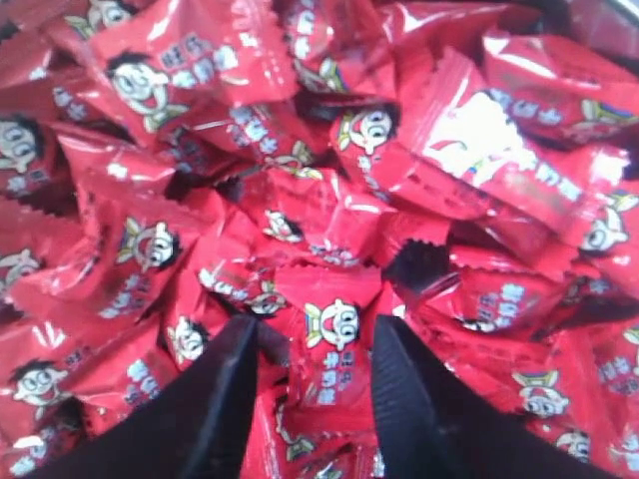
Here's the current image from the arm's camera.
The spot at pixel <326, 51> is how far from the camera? 0.10 m
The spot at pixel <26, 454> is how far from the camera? 0.13 m
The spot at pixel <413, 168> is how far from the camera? 0.10 m
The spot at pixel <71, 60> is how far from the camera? 0.11 m
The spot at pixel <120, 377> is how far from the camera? 0.13 m
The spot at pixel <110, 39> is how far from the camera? 0.10 m
